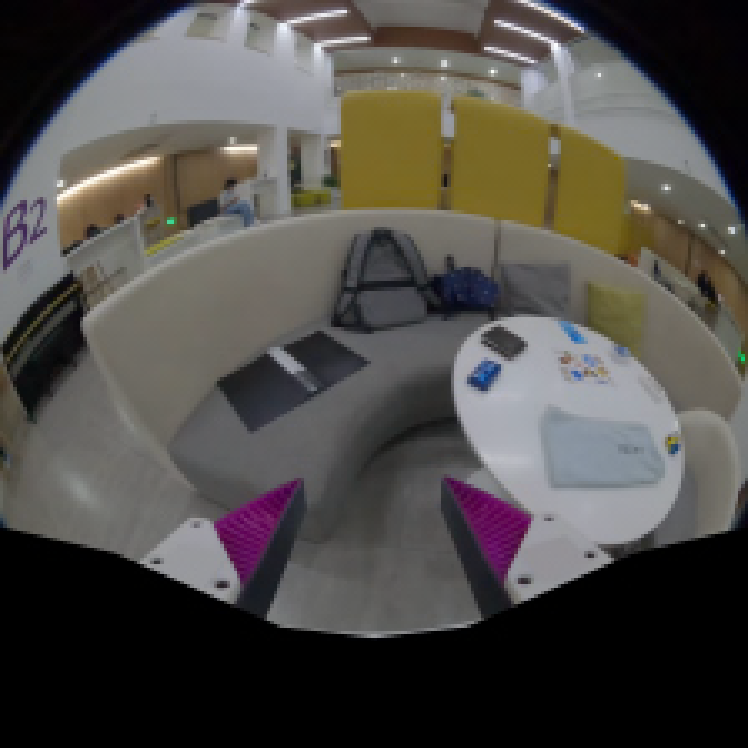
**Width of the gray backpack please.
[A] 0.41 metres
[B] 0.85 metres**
A

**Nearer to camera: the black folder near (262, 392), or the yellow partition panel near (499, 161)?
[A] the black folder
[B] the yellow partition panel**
A

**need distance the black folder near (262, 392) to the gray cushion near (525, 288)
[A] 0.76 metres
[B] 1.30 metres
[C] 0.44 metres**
B

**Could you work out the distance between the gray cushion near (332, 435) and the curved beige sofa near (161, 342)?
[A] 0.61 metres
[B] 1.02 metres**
A

